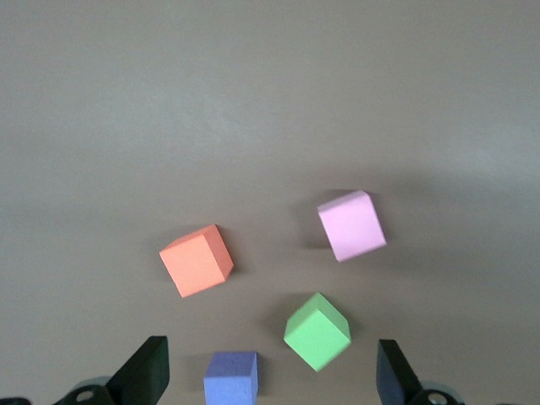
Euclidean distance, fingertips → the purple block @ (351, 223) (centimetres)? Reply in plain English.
The gap between the jaw tips and the purple block @ (351, 223) is about 26.4cm.
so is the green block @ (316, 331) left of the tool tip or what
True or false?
False.
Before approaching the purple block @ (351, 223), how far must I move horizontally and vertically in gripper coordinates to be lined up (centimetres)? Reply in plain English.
The in-plane displacement from the gripper axis to the purple block @ (351, 223) amounts to 7.4cm right and 4.0cm up.
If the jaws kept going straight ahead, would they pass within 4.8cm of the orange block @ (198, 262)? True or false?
False.
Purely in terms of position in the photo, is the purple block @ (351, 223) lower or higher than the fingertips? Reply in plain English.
In the photo, the purple block @ (351, 223) appears higher than the fingertips.
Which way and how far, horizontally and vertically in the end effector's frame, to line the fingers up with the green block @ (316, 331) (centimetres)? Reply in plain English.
Aligning the claw with the green block @ (316, 331) in the gripper's frame takes 3.5cm right and 9.6cm down.
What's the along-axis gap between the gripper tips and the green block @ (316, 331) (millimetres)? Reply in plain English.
The remaining forward travel before the fingers are even with the green block @ (316, 331) is 270mm.
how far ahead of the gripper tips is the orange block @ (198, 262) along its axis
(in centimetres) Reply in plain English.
Along the gripper's pointing direction, the orange block @ (198, 262) lies ahead of the fingertips by 26.3cm.
